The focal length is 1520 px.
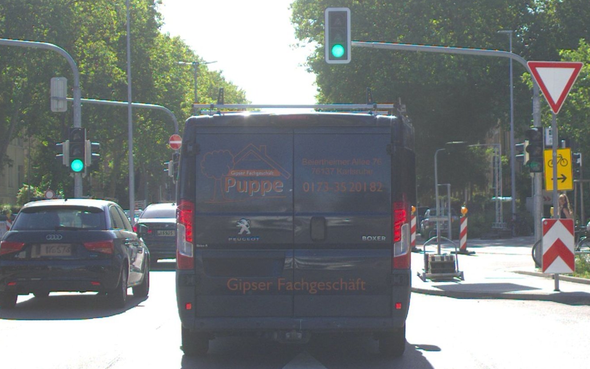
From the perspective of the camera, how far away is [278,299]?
1265cm

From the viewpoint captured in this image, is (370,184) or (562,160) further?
(562,160)

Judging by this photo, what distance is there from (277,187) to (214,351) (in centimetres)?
167

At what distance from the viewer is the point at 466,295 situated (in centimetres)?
2244

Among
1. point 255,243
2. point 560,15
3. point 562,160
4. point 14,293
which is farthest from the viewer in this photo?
point 560,15

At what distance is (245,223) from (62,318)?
6520 mm

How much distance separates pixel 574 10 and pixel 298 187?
2653 inches

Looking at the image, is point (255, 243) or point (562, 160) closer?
point (255, 243)

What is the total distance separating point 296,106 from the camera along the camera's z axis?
511 inches

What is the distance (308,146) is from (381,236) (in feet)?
3.16

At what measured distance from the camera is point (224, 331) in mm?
12605

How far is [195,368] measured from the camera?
1314 centimetres

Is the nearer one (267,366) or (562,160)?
(267,366)

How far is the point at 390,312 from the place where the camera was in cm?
1265

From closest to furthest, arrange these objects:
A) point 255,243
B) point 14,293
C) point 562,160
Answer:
point 255,243
point 14,293
point 562,160

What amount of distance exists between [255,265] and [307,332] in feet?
2.34

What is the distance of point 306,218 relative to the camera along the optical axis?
12.6 meters

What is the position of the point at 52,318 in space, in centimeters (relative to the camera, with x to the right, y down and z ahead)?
(-296, 161, 1858)

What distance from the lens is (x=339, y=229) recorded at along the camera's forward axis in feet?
41.3

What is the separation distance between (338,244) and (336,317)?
2.01 ft

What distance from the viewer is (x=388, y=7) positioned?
7770 cm

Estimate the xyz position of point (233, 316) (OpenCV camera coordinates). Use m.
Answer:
(-0.51, 1.09, 12.63)

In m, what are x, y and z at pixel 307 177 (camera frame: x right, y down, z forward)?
(0.10, -0.06, 12.68)
